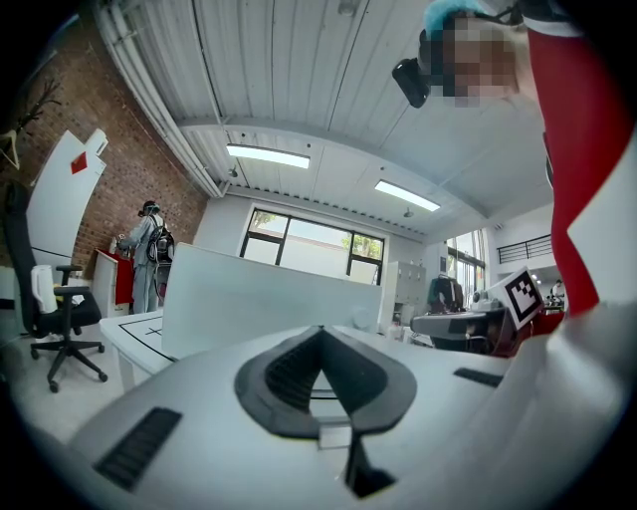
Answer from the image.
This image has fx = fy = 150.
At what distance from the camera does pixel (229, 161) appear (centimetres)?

229 cm

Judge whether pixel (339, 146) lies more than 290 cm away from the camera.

no

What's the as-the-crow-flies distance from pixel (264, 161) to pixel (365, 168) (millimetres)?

1702 mm

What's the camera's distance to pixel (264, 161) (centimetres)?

227 cm

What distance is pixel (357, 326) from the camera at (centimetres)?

28 cm

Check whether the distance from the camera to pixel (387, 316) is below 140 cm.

no

